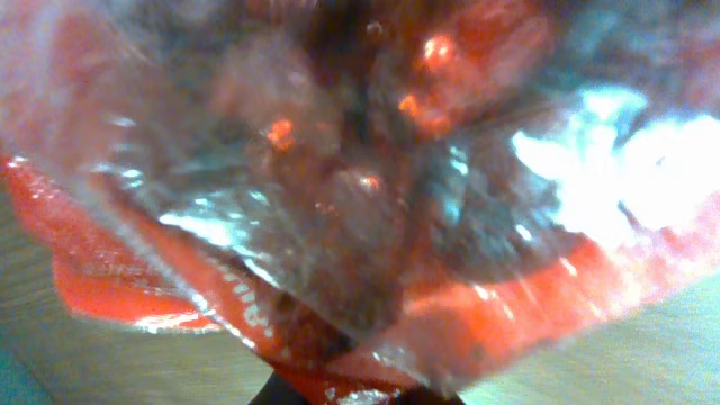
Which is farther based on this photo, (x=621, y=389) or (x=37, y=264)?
(x=37, y=264)

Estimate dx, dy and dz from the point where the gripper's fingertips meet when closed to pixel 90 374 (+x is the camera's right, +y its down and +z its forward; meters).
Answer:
(-0.137, 0.053, 0.089)

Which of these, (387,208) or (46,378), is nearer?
(387,208)

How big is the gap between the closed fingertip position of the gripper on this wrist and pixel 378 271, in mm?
26

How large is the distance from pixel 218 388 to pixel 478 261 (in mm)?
127

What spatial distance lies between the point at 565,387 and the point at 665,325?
0.03 metres

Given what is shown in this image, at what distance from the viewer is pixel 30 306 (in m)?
0.17

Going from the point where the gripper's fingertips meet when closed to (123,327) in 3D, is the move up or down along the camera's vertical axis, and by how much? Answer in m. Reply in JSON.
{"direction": "down", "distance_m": 0.019}

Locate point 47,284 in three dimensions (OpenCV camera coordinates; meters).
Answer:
(-0.136, 0.035, 0.157)

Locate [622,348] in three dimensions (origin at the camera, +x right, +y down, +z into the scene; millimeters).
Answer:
(59, 33, 82)

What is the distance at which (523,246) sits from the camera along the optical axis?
0.07 meters

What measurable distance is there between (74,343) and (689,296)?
23.4 centimetres

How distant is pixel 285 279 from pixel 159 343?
10.3cm

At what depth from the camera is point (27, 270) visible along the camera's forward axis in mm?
158

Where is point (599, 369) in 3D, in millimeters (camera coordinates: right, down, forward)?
(57, 40, 86)

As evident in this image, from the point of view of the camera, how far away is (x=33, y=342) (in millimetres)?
190

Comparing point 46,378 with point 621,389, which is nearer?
point 621,389

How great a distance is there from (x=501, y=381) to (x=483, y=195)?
0.188 ft

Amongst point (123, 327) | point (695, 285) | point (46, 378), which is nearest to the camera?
point (695, 285)

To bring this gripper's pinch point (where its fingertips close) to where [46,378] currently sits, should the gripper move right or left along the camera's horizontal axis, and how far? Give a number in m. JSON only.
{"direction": "left", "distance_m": 0.177}

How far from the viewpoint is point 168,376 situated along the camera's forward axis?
0.519 ft

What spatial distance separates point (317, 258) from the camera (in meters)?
0.08

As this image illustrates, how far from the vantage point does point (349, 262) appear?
79 mm

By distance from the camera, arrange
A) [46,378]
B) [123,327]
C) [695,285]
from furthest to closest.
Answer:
1. [46,378]
2. [123,327]
3. [695,285]

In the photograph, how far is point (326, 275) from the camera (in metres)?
0.08

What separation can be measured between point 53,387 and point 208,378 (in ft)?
0.44

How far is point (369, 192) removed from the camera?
0.08 m
